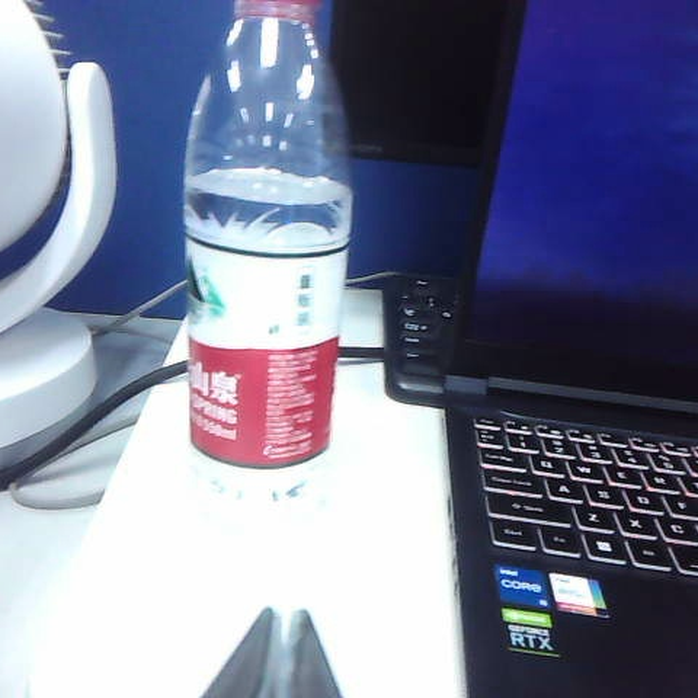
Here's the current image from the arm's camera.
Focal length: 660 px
- the keyboard at column 607, row 498 depth along approach from the jaw tips (cm): 17
- the keyboard at column 607, row 498 left or right of hand: right
